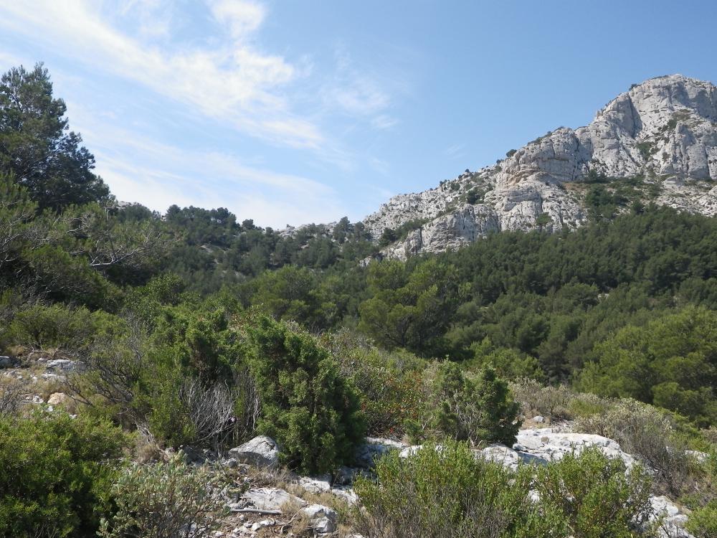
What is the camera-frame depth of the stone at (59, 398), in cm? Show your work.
Opposite edges: (46, 402), (68, 397)
Real size across the view ≈ 25.5 cm
Size in the image = sqrt((68 - 46)^2 + (402 - 397)^2) = 23 px
Focal length ≈ 430 px
Distance from the camera = focal length * real size / size in the image = 430 * 25.5 / 23 = 476.7 cm
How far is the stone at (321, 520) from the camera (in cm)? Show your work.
Opposite edges: (302, 513), (336, 513)
Real size across the view ≈ 25.6 cm
Size in the image = 336 - 302 = 34 px
Distance from the camera = focal length * real size / size in the image = 430 * 25.6 / 34 = 323.8 cm
